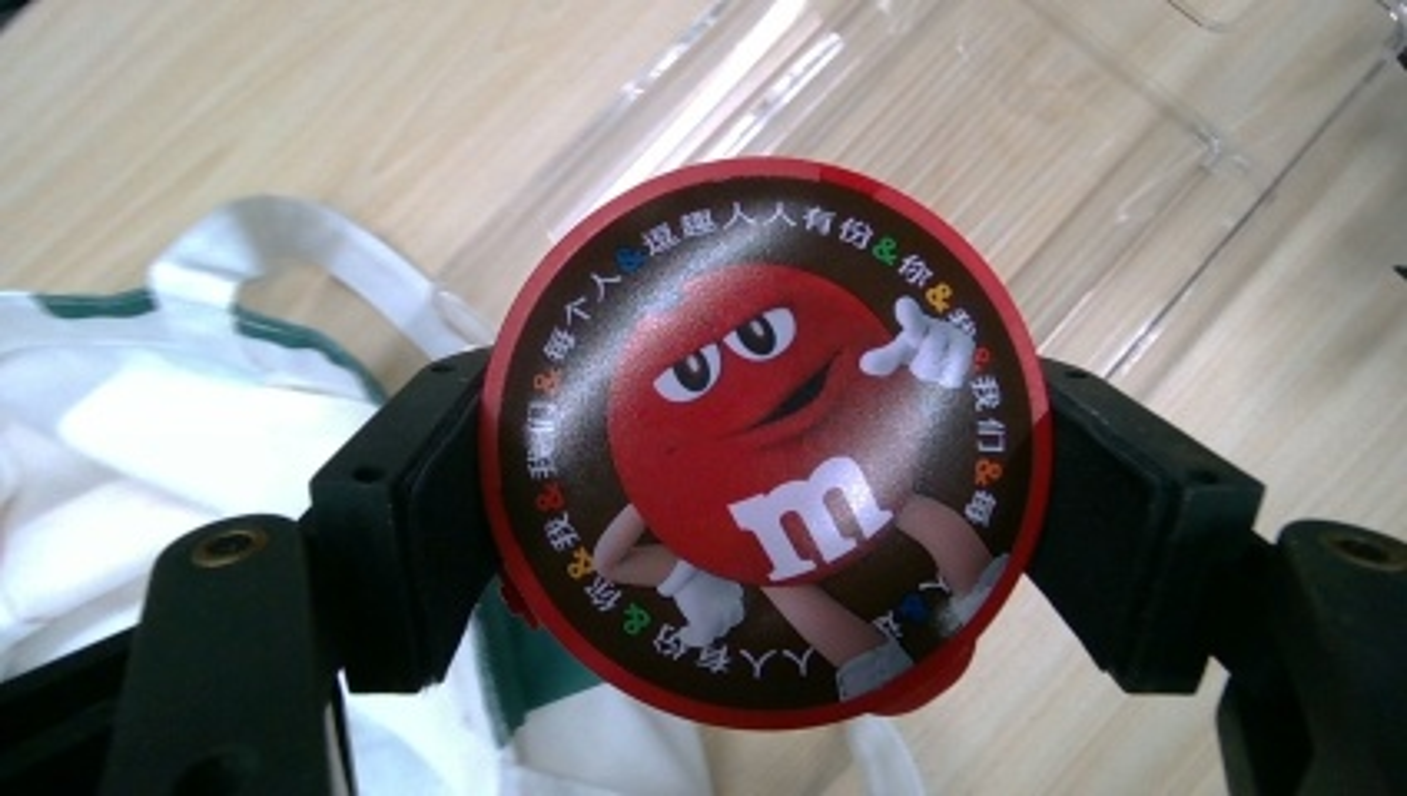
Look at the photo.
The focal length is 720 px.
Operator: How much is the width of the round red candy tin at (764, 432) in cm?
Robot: ~6.3 cm
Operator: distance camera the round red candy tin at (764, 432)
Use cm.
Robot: ~7.8 cm
